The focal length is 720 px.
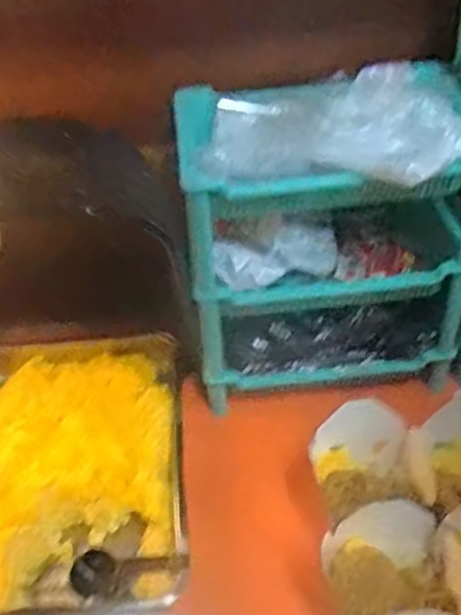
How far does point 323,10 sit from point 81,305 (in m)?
0.527

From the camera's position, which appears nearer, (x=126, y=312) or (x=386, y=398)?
(x=386, y=398)

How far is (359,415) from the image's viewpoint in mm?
769

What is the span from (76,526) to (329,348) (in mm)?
368

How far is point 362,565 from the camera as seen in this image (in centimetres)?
64.8

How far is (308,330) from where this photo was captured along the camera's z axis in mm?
891

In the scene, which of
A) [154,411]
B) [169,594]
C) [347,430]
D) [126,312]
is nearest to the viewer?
[169,594]

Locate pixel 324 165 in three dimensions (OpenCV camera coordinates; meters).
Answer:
(0.089, -0.134, 0.700)

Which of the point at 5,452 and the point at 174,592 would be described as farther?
the point at 5,452

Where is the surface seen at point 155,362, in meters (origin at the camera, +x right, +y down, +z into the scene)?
(-0.096, 0.071, 0.911)

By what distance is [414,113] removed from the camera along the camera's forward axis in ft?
2.347

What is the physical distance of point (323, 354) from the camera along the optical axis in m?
0.888

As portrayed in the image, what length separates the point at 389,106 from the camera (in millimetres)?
737

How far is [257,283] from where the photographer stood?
2.502 ft

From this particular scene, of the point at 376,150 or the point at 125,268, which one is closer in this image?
the point at 376,150

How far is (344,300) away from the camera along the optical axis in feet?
2.682

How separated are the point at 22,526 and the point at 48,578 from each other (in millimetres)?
62

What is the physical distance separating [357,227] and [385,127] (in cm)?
16.9

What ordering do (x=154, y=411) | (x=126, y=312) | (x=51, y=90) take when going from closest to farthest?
1. (x=154, y=411)
2. (x=51, y=90)
3. (x=126, y=312)

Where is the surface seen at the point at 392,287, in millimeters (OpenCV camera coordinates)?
(179, -21, 806)

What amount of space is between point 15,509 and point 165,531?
0.167m

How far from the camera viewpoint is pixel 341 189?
2.278 ft

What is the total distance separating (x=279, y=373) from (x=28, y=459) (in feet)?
1.045
